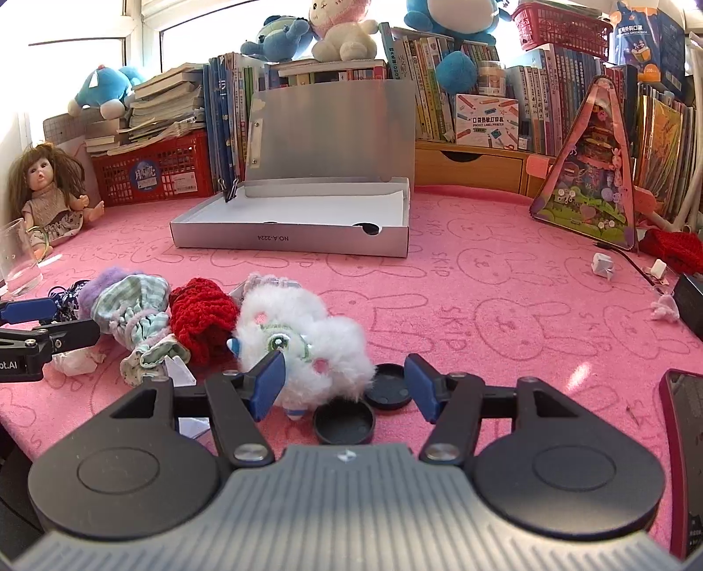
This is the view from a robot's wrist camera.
In the depth comparison of the point at (480, 327) and the white plush toy at (307, 346), the closer one is the white plush toy at (307, 346).
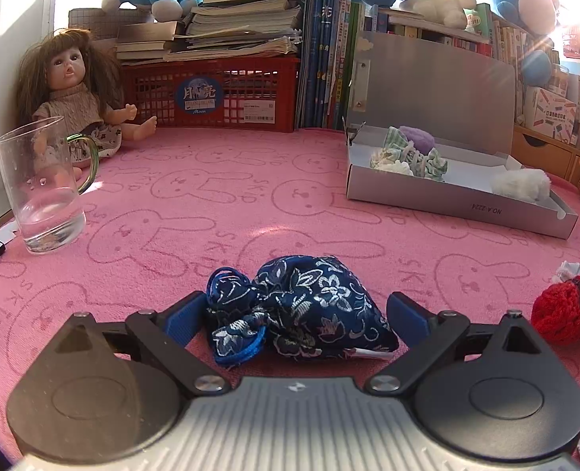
In the depth comparison of the blue pouch at (299, 310) and the point at (157, 234), the closer one is the blue pouch at (299, 310).
